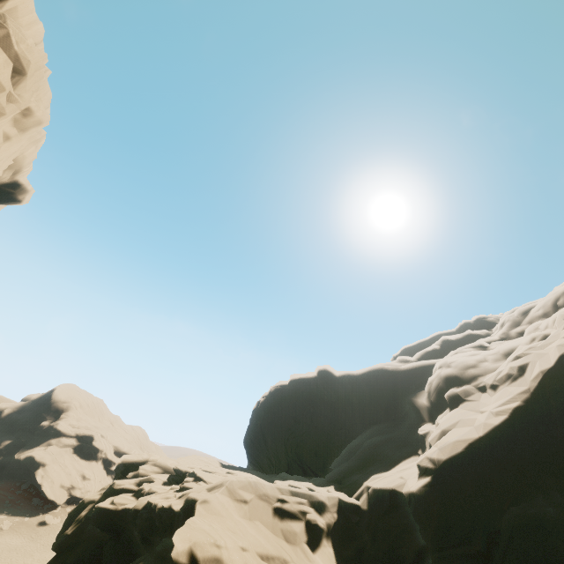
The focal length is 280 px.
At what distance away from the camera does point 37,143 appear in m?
29.3

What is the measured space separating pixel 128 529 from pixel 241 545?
1058 cm

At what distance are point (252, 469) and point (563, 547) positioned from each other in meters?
40.0

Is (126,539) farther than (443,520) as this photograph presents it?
Yes

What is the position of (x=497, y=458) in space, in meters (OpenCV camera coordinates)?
(10.55, 8.65, 13.80)

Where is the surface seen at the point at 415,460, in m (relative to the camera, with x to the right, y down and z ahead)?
(8.74, 11.69, 18.47)

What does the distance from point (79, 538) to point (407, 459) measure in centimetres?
2119

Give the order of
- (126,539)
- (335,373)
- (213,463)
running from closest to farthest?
1. (126,539)
2. (213,463)
3. (335,373)

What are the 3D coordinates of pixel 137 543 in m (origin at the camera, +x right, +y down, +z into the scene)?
(-8.18, 14.82, 16.00)

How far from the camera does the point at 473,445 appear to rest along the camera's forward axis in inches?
572

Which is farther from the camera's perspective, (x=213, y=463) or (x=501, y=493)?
(x=213, y=463)

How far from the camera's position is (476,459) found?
45.9 feet

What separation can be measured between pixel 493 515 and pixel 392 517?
15.8 feet

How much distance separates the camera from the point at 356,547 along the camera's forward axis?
47.9ft

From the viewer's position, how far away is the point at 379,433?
2481 centimetres

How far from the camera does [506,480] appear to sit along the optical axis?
508 inches

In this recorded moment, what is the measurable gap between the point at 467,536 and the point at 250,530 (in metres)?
8.97

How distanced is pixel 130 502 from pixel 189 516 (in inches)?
353

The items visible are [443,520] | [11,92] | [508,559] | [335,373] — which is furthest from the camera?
[335,373]

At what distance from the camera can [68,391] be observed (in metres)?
77.2

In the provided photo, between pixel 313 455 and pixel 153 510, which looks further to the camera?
pixel 313 455

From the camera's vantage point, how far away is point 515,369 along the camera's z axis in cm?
1795

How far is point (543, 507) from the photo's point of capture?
11.3 metres
